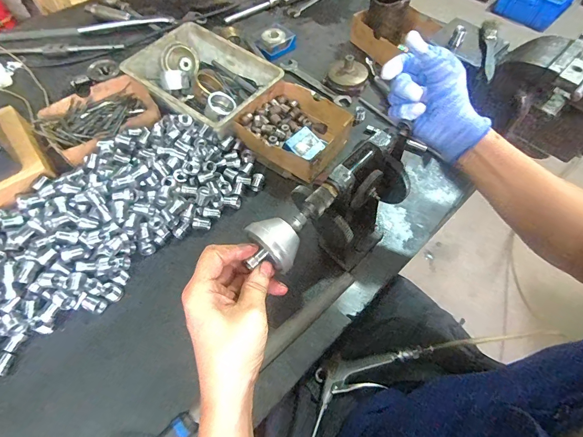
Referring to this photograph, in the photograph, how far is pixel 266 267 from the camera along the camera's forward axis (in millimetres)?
292

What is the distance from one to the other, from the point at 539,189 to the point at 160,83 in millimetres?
589

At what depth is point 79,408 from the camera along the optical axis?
385 mm

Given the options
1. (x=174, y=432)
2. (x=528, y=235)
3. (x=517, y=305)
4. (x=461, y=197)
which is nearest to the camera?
(x=174, y=432)

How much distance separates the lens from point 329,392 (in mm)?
504

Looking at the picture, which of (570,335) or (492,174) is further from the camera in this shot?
(570,335)

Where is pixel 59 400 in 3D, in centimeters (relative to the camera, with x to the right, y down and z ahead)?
(-26.8, 21.0, 39.0)

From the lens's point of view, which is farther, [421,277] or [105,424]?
[421,277]

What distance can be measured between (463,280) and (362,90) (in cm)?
76.8

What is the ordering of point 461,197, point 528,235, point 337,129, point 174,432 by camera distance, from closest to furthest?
point 174,432 < point 528,235 < point 461,197 < point 337,129

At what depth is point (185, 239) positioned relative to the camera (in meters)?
0.487

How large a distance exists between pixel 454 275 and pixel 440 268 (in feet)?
0.167

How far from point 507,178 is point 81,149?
0.589m

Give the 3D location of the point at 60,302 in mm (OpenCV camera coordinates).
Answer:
(-285, 103, 417)

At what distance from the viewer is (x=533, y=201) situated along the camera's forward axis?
0.377m

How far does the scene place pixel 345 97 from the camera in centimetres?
64.2

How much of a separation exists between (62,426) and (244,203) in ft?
1.136

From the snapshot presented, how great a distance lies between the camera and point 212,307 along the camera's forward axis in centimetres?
25.2

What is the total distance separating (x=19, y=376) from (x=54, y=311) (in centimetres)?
8.0

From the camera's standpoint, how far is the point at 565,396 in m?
0.208

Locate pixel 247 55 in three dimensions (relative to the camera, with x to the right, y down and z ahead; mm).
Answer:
(-78, -292, 605)

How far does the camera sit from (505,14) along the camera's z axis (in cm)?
195.4

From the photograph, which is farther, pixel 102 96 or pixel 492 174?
pixel 102 96
